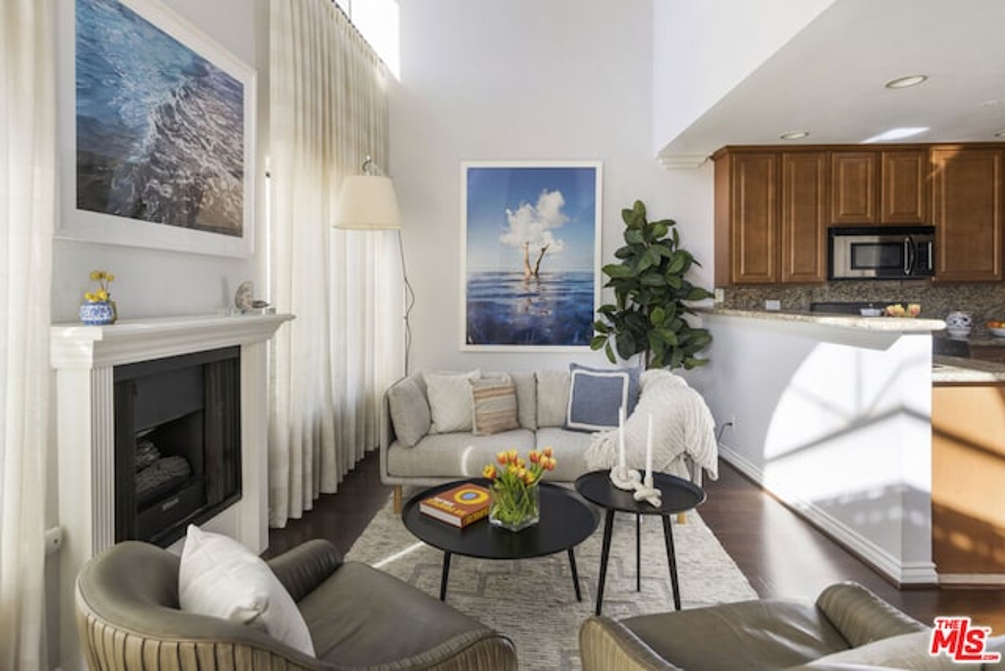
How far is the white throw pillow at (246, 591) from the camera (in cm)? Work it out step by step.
Endpoints: (178, 588), (312, 637)
Real span ≈ 29.5 cm
Span in pixels = √((312 - 178)² + (637 - 588)²) = 143 px
Focal length ≈ 550 px
Depth = focal length · real span / span in pixels = 550 · 29.5 / 143 = 113.5 cm
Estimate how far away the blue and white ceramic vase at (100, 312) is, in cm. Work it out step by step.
Endpoints: (79, 313), (116, 313)
Real span ≈ 11.6 cm
Span in pixels = 116 - 79 = 37 px
Depth = focal length · real span / span in pixels = 550 · 11.6 / 37 = 172.4 cm
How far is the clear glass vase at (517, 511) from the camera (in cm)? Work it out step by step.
Endpoints: (488, 514), (540, 514)
Real span ≈ 20.2 cm
Span in pixels = 540 - 488 = 52 px
Depth = focal length · real span / span in pixels = 550 · 20.2 / 52 = 213.7 cm
